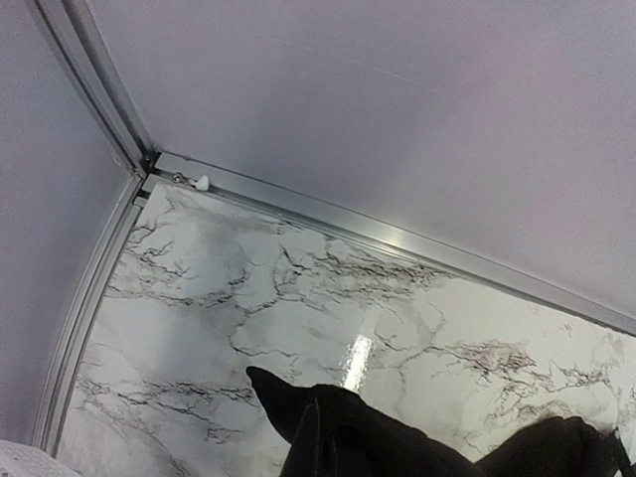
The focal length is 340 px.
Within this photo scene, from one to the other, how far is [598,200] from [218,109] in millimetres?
302

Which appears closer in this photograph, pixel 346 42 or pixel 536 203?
pixel 346 42

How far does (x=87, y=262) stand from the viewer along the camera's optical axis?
0.292 metres

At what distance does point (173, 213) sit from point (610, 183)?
370mm

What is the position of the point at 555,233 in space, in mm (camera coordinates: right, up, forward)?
(199, 10, 242)

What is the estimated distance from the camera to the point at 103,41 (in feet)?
0.629

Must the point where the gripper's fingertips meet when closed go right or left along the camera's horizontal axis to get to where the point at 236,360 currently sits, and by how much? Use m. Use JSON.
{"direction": "left", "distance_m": 0.076}

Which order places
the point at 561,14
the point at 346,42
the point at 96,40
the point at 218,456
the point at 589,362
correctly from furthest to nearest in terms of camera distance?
the point at 589,362 → the point at 218,456 → the point at 96,40 → the point at 346,42 → the point at 561,14

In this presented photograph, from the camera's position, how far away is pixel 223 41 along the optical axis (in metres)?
0.179

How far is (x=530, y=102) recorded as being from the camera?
0.150m

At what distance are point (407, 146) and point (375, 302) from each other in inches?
5.62

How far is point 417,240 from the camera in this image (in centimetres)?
32.2

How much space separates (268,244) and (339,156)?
0.105 metres

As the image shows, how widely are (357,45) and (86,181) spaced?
28.8 cm

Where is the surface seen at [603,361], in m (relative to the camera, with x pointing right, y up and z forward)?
(0.347, -0.144, 0.299)

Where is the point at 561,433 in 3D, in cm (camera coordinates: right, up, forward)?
(24.6, -19.5, 24.9)

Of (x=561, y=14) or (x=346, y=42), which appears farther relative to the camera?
(x=346, y=42)

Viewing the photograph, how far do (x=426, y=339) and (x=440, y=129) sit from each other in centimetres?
18.7

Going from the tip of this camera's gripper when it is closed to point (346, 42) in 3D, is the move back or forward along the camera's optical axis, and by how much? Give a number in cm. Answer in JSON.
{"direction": "forward", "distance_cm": 6.7}

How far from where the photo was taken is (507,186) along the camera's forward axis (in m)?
0.218

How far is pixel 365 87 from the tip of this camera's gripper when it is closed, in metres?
0.176

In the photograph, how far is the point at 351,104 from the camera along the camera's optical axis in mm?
203

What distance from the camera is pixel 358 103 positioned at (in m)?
0.200

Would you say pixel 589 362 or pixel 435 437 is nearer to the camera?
pixel 435 437

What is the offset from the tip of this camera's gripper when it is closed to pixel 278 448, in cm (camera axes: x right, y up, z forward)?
(-3.9, -11.8, 15.2)

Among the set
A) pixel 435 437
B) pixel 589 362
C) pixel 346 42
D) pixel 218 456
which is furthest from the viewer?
pixel 589 362

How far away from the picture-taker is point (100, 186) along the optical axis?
0.302 metres
